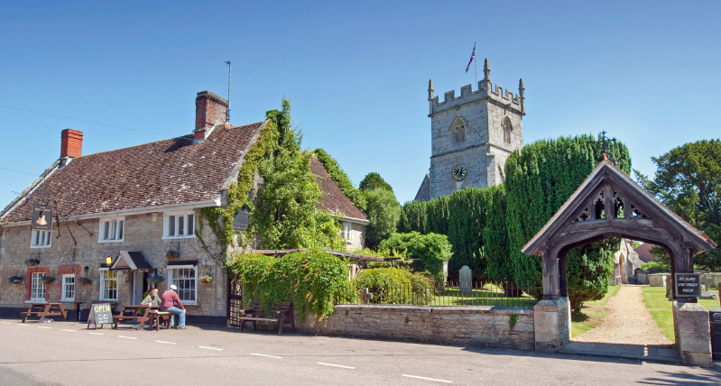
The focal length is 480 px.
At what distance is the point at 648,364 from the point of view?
970 cm

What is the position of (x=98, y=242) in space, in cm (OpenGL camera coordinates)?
(-1145, -215, -2117)

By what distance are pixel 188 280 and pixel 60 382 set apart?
10.8 metres

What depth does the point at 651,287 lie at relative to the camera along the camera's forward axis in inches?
1280

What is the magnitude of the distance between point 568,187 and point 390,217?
14.0m

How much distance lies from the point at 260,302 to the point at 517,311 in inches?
344

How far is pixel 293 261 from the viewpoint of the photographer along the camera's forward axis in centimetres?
1551

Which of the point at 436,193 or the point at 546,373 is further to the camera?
the point at 436,193

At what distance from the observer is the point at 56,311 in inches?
826

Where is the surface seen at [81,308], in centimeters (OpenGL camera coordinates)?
(-1213, -505, -2106)

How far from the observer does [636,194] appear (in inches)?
420

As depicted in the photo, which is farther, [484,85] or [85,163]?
[484,85]

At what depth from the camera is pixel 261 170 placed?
65.9 ft

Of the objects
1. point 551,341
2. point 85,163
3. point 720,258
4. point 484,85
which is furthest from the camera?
point 484,85

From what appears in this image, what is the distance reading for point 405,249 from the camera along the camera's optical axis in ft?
84.0

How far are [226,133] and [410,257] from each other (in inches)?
439

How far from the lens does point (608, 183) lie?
1110cm

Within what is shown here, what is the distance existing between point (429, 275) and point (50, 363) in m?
17.0

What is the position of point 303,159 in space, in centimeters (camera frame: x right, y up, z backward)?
(-244, 145, -2075)

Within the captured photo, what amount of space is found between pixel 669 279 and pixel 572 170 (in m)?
14.6

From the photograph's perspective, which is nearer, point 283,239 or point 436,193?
point 283,239

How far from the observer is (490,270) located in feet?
75.6

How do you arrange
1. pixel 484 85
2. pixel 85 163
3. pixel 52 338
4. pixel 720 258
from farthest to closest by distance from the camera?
pixel 484 85 > pixel 720 258 > pixel 85 163 > pixel 52 338
